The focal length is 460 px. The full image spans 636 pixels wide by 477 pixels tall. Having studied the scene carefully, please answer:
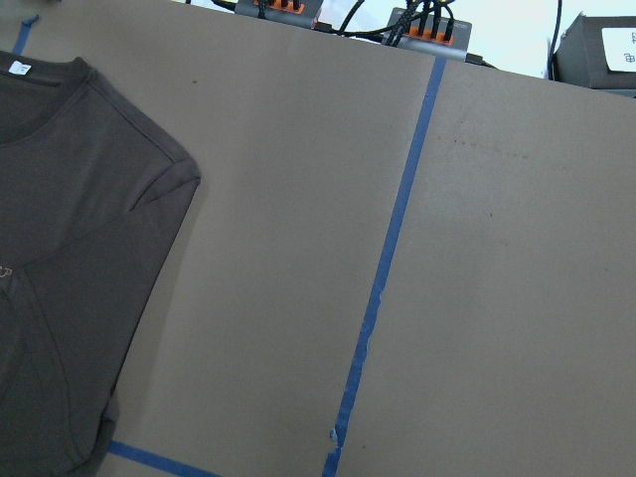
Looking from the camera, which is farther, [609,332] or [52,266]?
[52,266]

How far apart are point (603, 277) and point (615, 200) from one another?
68 millimetres

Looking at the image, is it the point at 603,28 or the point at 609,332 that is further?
the point at 603,28

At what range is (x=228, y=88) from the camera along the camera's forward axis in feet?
1.410

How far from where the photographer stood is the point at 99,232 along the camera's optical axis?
16.01 inches

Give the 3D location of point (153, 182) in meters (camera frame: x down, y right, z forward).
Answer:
(-0.049, -0.149, 0.412)

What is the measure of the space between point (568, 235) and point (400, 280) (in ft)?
0.477

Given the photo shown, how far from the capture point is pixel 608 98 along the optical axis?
40.6 centimetres

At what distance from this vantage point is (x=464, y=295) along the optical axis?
14.86 inches

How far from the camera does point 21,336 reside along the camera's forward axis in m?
0.389

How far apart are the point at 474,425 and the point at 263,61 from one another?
1.199 ft

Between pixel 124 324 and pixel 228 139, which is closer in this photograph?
pixel 124 324

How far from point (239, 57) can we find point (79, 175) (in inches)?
7.25

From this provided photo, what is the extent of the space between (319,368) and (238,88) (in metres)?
0.262

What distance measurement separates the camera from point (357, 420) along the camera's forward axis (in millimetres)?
361

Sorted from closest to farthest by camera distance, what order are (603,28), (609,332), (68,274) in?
(609,332) < (68,274) < (603,28)

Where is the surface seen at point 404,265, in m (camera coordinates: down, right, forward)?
(0.024, 0.072, 0.386)

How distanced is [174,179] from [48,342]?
174 mm

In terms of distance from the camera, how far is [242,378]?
14.70 inches

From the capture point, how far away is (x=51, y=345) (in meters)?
0.386

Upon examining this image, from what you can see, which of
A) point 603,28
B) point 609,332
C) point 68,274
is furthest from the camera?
point 603,28

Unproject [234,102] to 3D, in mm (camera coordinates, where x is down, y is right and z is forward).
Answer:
(-125, -79, 427)

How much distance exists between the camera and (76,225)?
410mm
